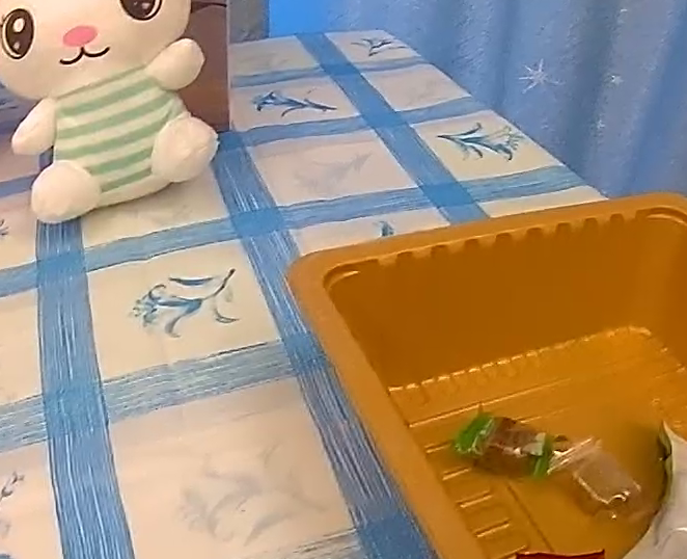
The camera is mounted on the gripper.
(1) What's the range from the camera to the point at (648, 159)? Reply in plain English.
Solution: In camera coordinates, the point at (648, 159) has a depth of 81.8 centimeters.
(2) Less than 26 centimeters between the lens and the gold plastic tray at (501, 256)?
Solution: No.
(3) What's the distance to the white plush rabbit at (102, 58) from the camera position? Reply in plain English.
Solution: The distance from the camera to the white plush rabbit at (102, 58) is 41.0 centimeters.
(4) How far does the point at (434, 310) lie from the point of view of this shot? Reply in plain English.
Solution: The distance between the lens and the point at (434, 310) is 33.7 centimeters.
(5) Find the real distance, not the image one, between the white plush rabbit at (102, 58) and the point at (654, 76). Reply in plain English.
Solution: The straight-line distance between the white plush rabbit at (102, 58) and the point at (654, 76) is 55.2 centimeters.
(6) I'd like to know which is nearer the camera: the point at (98, 375) or the point at (364, 514). Reply in plain English.
Solution: Depth-wise, of the point at (98, 375) and the point at (364, 514), the nearer is the point at (364, 514).
